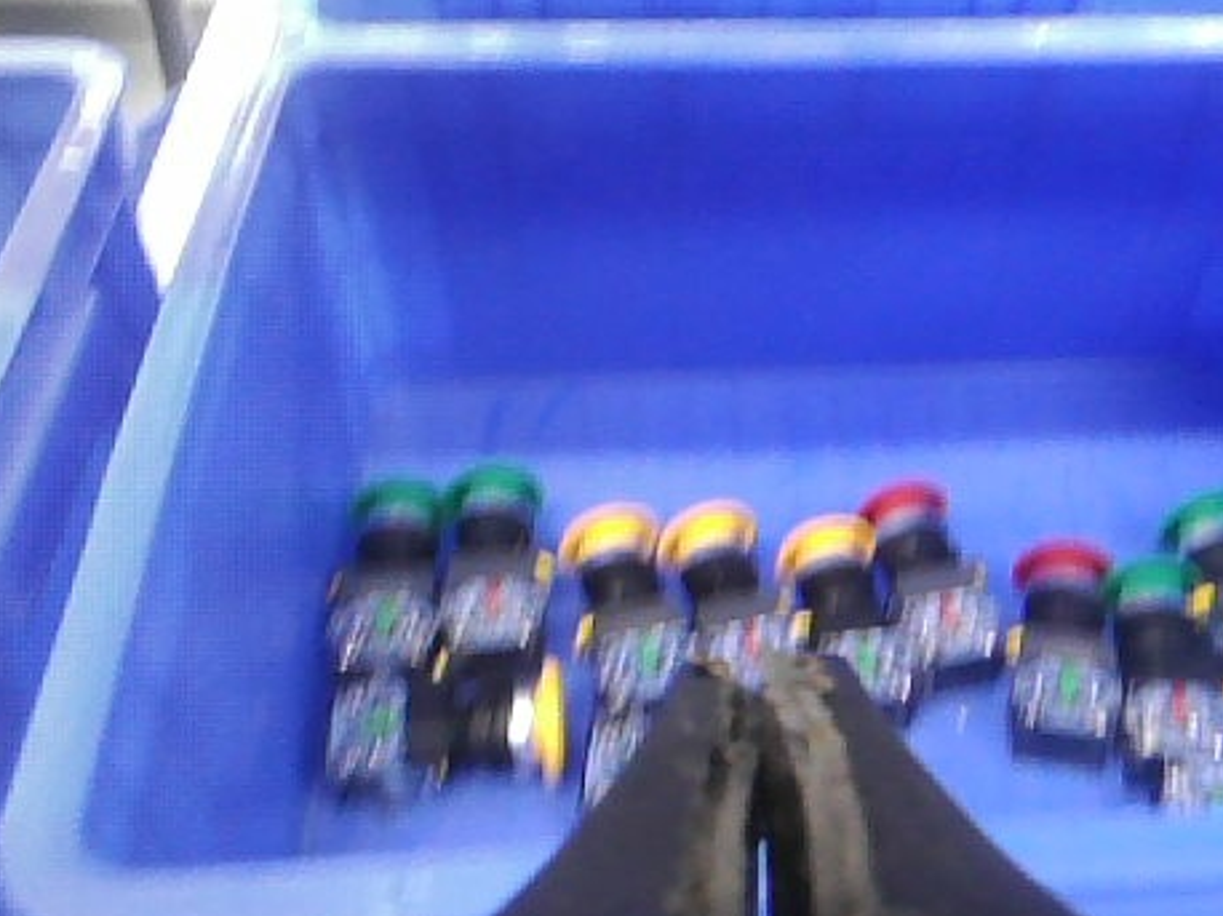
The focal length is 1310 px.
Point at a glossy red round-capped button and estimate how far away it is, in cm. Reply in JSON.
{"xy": [1069, 554], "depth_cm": 48.7}
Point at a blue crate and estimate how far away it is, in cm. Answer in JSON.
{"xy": [25, 287], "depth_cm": 37.6}
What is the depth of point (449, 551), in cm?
49.0
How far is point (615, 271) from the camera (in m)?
0.54
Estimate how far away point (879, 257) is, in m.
0.54
